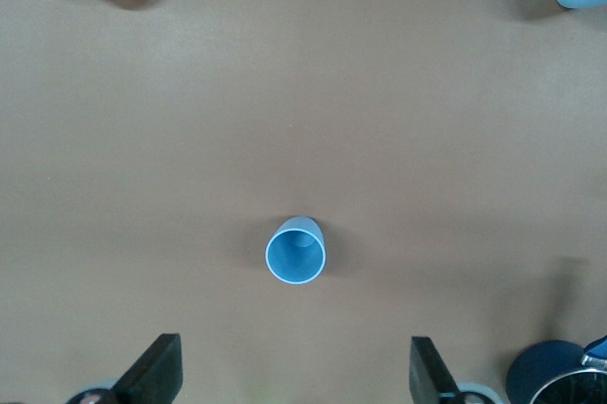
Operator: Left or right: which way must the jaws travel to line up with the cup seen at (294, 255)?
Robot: left
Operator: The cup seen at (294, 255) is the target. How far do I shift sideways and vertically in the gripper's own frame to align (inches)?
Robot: left 1.2 inches / down 2.6 inches
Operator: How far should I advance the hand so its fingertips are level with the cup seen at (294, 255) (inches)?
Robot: 16.4 inches
